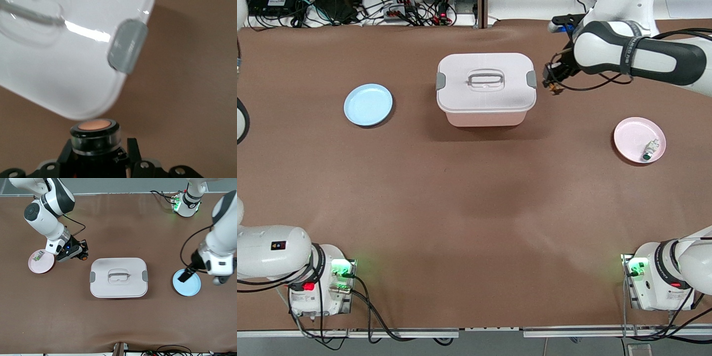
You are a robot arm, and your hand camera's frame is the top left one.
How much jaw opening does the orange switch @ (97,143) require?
roughly 0.033 m
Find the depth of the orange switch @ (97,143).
It's 0.127 m away.
